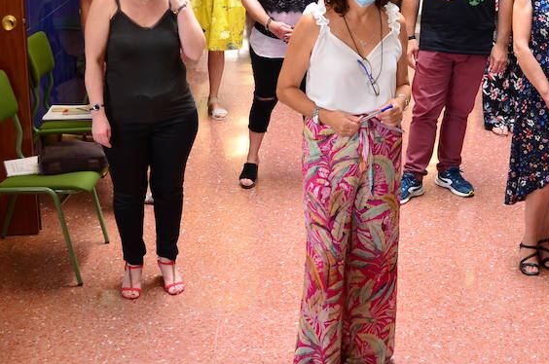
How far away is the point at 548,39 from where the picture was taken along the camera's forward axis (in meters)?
4.10

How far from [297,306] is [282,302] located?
9cm

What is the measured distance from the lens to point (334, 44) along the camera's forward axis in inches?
126

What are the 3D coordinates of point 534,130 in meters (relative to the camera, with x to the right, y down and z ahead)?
(1.17, -0.23, 4.23)

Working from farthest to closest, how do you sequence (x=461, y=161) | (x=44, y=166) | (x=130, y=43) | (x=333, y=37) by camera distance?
1. (x=461, y=161)
2. (x=44, y=166)
3. (x=130, y=43)
4. (x=333, y=37)

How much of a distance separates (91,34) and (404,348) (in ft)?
5.84

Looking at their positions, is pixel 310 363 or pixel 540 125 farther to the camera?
pixel 540 125

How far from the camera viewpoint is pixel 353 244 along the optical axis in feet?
11.0

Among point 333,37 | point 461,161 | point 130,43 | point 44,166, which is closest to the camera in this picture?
point 333,37

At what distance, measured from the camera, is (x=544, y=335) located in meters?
3.98

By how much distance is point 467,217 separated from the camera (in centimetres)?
521

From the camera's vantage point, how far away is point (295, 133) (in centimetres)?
673

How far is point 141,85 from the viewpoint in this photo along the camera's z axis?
3.94 m

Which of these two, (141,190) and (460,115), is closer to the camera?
(141,190)

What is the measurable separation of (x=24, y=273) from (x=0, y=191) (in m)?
0.43

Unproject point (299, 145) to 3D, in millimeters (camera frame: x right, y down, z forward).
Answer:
(168, -243, 6393)

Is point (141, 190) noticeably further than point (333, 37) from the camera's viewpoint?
Yes

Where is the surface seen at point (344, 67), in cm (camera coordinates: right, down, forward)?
(23, -38, 317)

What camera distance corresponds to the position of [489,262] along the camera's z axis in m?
4.66

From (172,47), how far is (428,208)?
79.1 inches

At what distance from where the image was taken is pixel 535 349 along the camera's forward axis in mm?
3873

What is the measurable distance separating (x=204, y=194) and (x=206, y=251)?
81 centimetres

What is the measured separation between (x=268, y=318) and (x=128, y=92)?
1.11 metres
